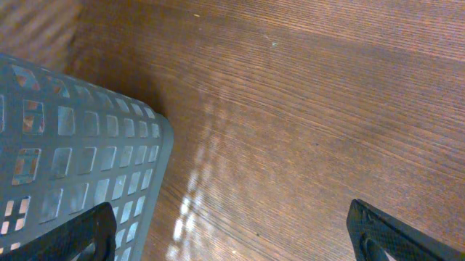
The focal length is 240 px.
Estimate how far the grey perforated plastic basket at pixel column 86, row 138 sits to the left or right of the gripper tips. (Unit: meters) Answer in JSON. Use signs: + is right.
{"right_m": -0.123}
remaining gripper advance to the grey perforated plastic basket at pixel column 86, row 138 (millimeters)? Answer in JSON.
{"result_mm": 103}
